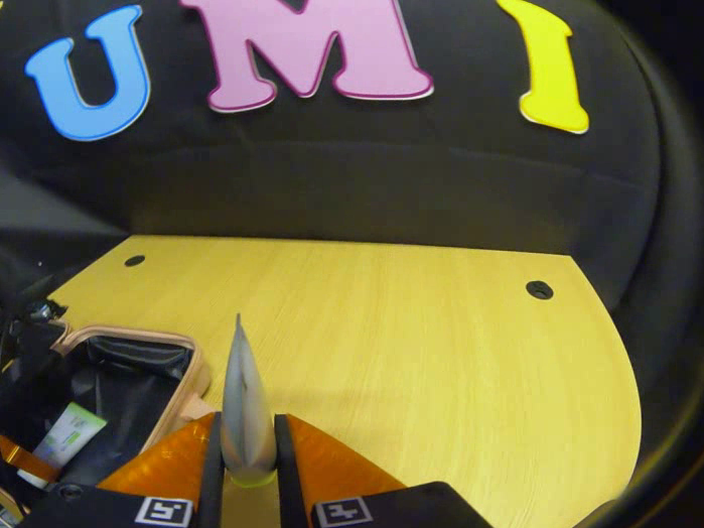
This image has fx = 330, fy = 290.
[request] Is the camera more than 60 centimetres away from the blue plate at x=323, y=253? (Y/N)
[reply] not in view
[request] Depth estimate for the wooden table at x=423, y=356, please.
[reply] ~41.7 centimetres
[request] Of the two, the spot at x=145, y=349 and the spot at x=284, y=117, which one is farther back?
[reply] the spot at x=284, y=117
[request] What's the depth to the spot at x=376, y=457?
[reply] ~28.7 centimetres
